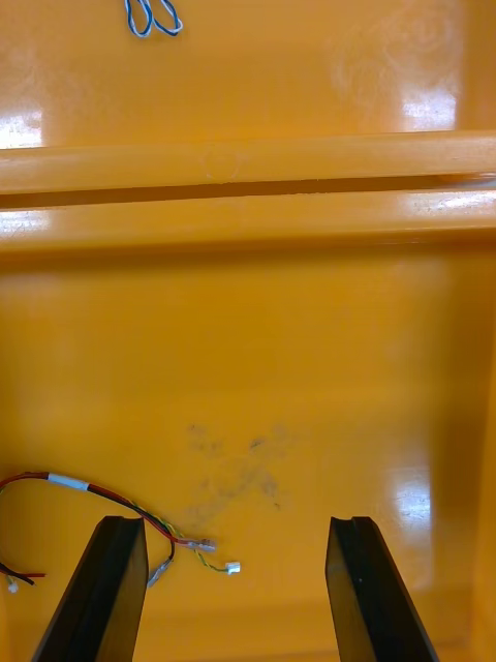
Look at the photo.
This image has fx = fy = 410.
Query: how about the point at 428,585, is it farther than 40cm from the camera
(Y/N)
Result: N
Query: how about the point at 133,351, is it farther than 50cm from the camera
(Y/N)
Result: N
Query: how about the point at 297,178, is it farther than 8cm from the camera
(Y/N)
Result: Y
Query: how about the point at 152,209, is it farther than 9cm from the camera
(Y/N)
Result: Y
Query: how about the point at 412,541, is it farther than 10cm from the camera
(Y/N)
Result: Y
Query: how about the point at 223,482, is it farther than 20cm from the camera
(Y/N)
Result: Y
